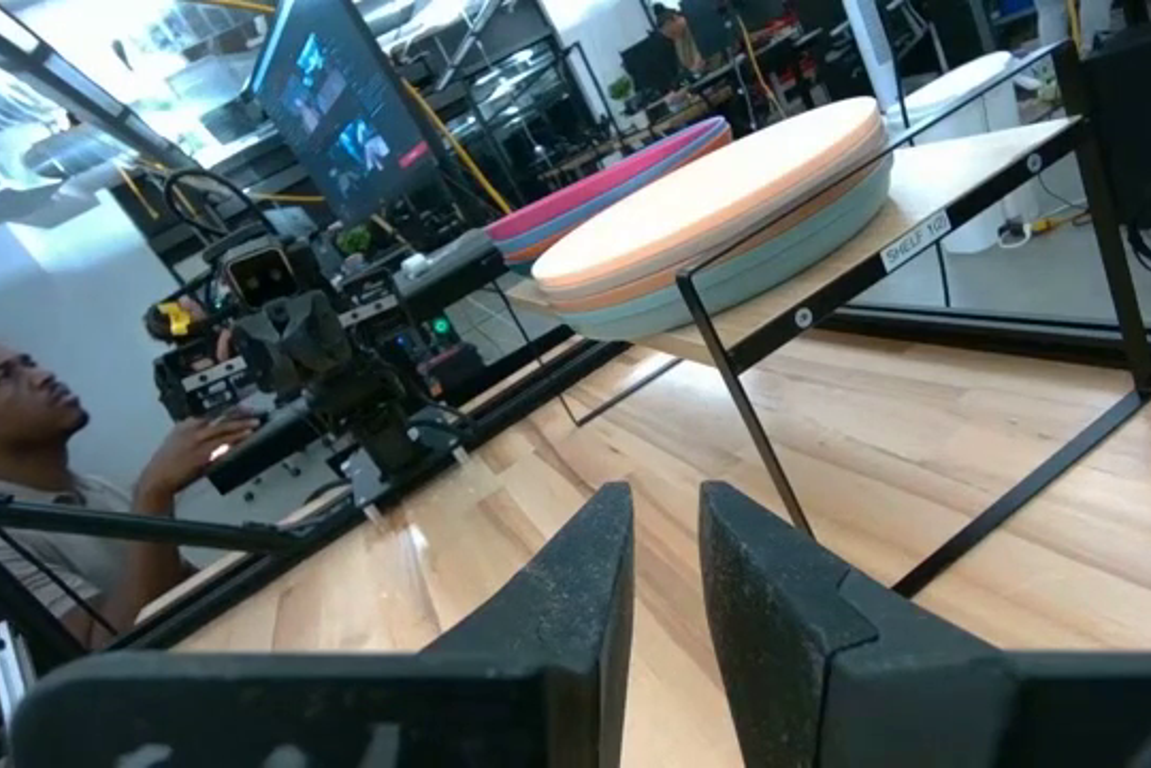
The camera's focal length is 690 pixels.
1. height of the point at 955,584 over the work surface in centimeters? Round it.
0 cm
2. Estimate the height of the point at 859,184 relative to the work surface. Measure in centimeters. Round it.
17 cm
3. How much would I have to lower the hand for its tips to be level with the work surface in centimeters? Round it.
18 cm
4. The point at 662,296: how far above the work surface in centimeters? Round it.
16 cm
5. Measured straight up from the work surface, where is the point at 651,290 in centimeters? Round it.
17 cm
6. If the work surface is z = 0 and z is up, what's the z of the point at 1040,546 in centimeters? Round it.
0 cm
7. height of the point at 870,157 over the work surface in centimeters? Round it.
17 cm
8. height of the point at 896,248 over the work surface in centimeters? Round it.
14 cm
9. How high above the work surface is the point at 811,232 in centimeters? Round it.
16 cm
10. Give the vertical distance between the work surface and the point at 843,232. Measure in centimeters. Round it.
15 cm
